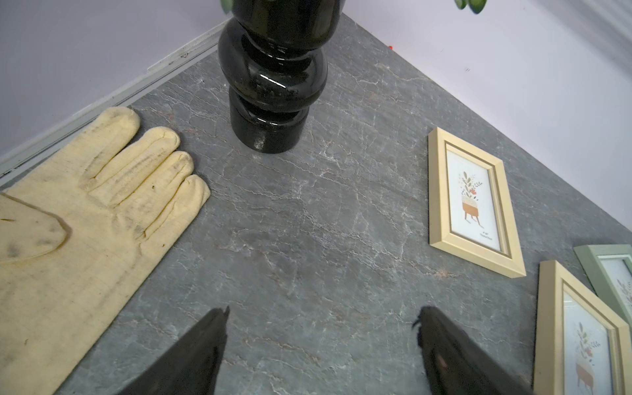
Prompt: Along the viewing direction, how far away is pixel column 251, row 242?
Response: Around 229 mm.

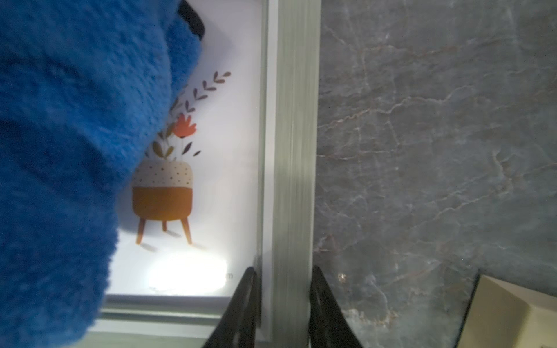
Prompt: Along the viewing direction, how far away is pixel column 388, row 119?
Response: Around 101 mm.

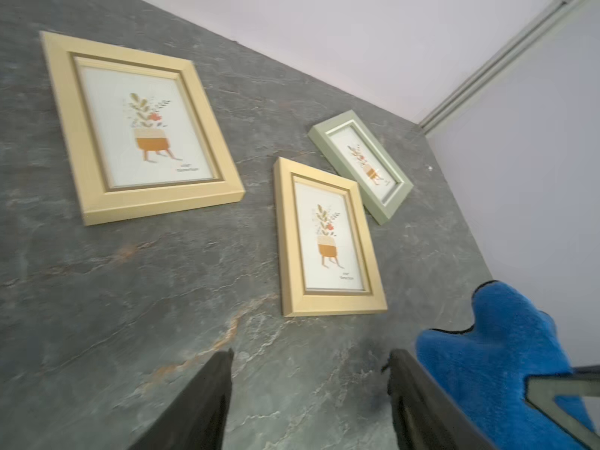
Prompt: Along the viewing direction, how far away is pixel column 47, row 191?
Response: Around 214 mm.

